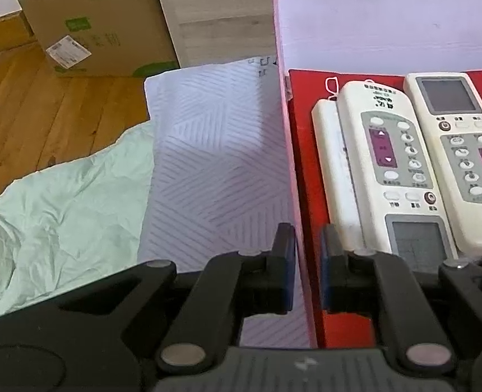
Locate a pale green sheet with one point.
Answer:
[63,216]

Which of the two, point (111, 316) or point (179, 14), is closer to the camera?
point (111, 316)

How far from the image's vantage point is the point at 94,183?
0.751m

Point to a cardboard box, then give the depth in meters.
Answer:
[102,26], 0.785 meters

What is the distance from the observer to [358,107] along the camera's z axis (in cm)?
24.3

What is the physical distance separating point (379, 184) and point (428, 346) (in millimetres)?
164

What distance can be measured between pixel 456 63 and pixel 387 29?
0.251 feet

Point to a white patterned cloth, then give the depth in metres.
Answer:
[214, 154], 0.326 metres

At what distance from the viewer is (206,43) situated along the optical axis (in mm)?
721

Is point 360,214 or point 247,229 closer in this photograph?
point 360,214

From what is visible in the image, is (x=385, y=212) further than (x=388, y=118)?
No

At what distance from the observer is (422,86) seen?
26.4cm

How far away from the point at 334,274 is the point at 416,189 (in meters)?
0.140

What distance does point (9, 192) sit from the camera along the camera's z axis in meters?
0.710

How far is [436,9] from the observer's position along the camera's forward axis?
0.262 m

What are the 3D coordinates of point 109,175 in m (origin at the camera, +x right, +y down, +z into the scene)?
(-0.247, -0.032, 0.758)

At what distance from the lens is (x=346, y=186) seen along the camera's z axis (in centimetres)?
23.0

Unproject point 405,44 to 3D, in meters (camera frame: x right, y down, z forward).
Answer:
(0.126, -0.115, 0.289)

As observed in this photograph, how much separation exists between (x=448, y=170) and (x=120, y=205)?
0.601 m

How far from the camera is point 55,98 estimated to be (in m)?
0.953
